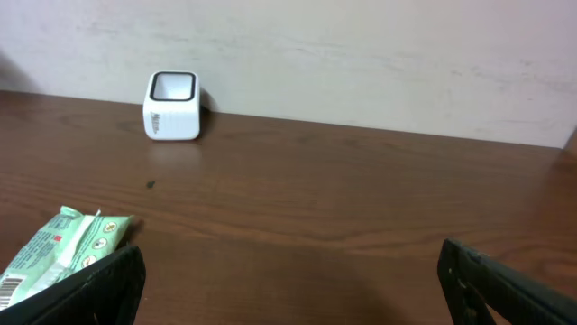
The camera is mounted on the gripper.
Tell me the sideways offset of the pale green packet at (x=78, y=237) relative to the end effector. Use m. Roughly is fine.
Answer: Something like 0.19 m to the left.
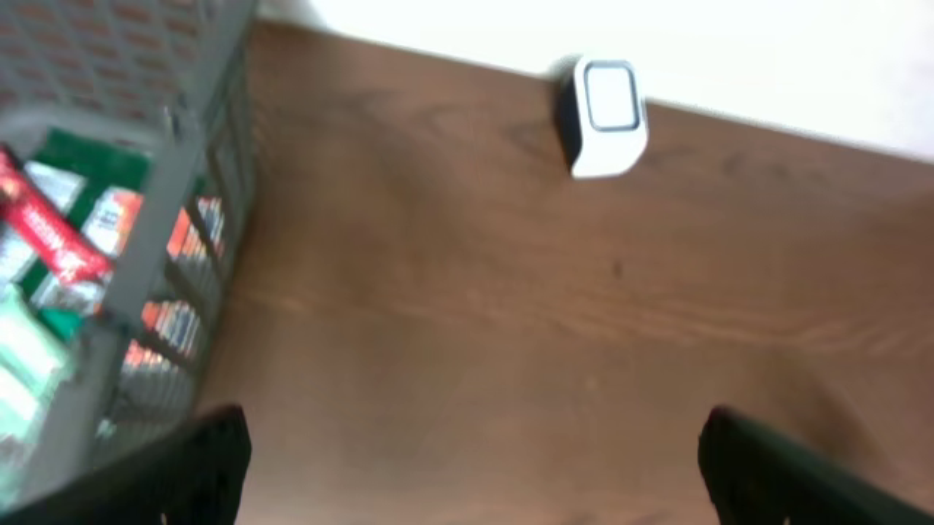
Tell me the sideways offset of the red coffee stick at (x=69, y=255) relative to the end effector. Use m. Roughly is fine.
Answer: Something like 0.32 m to the left.
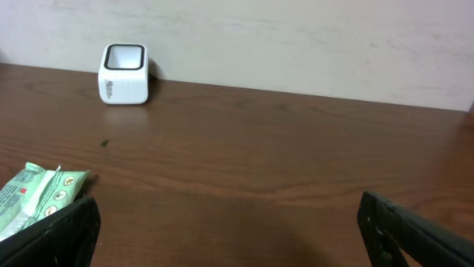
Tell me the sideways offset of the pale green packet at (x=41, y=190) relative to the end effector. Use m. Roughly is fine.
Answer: Something like 0.19 m to the left.
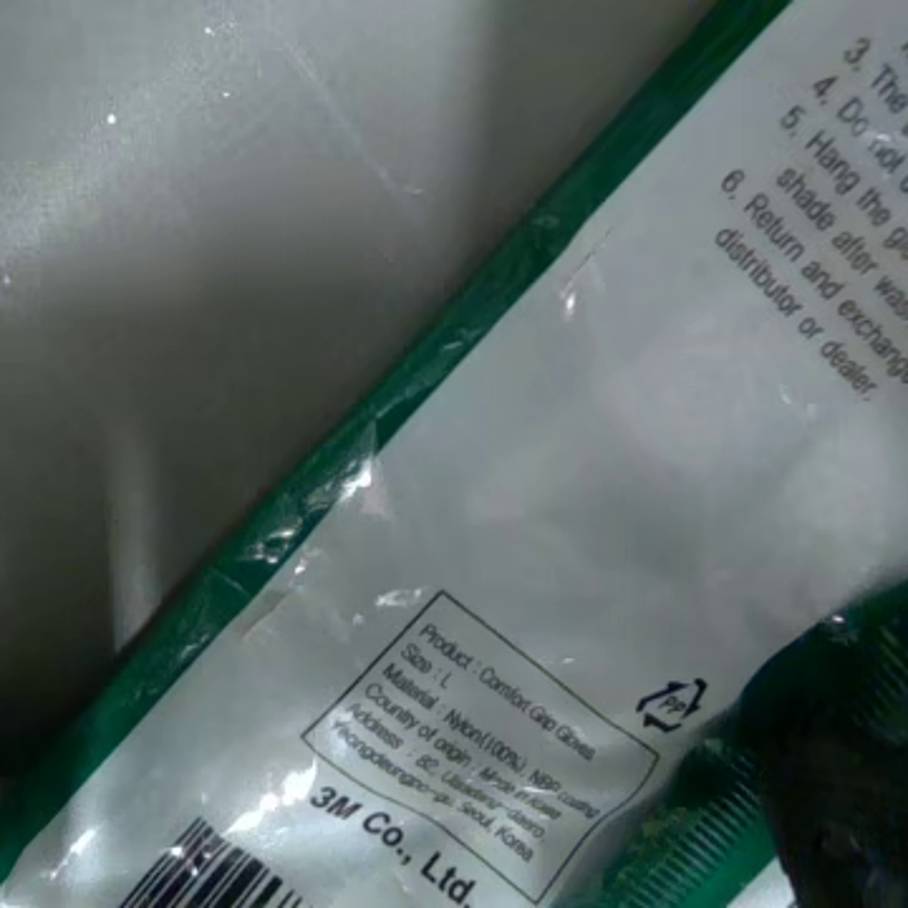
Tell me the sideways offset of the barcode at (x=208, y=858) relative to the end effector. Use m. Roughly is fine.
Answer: Something like 0.02 m to the left.
